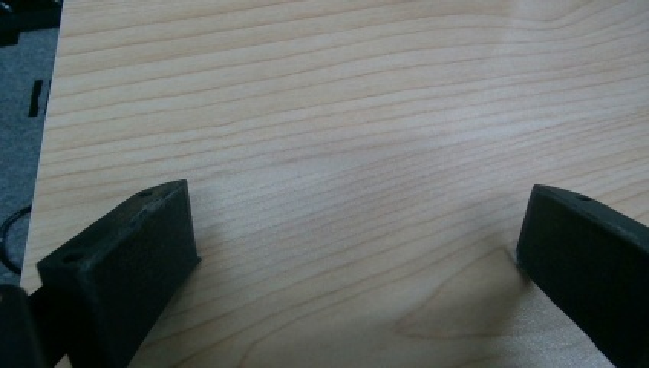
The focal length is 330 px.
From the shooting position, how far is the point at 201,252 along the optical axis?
0.099 m

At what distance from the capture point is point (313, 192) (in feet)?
0.354

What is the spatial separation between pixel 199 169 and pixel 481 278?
94mm

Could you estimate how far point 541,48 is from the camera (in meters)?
0.135

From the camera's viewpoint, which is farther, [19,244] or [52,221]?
[19,244]

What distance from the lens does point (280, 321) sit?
9.1 cm

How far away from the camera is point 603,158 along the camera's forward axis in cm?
11.4

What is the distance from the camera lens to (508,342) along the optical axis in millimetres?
90

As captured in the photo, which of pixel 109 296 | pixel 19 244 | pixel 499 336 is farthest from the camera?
pixel 19 244

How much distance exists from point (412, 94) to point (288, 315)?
8.9 centimetres

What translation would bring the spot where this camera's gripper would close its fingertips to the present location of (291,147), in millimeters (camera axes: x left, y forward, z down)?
(21, 1, -20)

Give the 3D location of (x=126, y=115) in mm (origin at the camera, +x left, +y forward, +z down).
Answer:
(72, 119, -25)

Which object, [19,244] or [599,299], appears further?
[19,244]

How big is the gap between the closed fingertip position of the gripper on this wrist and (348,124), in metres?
0.029

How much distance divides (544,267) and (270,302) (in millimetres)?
69

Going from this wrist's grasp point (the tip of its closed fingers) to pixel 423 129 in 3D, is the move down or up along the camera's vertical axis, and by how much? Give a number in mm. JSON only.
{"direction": "up", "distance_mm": 27}

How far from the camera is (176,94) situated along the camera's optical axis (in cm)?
12.4

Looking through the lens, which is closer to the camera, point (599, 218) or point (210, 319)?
point (599, 218)

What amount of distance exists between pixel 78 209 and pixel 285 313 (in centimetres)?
7.3

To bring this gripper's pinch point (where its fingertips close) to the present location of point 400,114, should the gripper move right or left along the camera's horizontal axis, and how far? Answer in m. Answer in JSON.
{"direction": "right", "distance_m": 0.018}

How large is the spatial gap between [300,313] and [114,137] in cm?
8.8

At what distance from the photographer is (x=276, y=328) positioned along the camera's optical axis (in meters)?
0.090

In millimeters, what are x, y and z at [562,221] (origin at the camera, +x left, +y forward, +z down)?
(-49, 68, 8)

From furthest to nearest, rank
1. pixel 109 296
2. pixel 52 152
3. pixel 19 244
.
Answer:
pixel 19 244, pixel 52 152, pixel 109 296

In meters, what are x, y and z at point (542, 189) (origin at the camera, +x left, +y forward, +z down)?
(-0.049, 0.074, 0.001)

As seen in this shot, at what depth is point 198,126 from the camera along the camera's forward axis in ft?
0.386

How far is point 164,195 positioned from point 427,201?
0.251 feet
